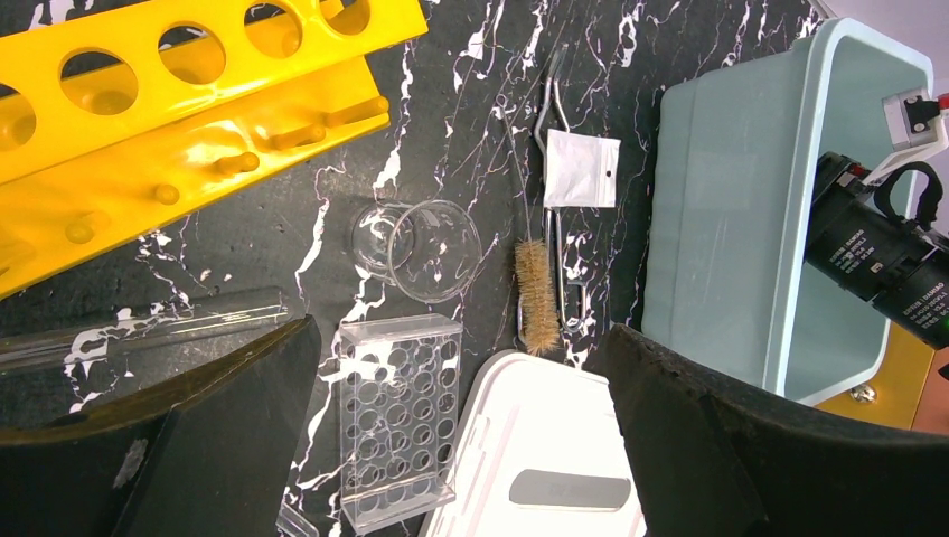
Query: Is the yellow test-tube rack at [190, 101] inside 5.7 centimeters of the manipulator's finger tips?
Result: Nope
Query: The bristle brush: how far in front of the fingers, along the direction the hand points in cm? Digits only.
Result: 14.8
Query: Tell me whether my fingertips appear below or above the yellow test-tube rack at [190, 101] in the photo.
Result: Below
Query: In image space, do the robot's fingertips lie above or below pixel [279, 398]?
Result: Above
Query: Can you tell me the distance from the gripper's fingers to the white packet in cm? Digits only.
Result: 28.8
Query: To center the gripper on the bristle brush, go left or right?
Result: right
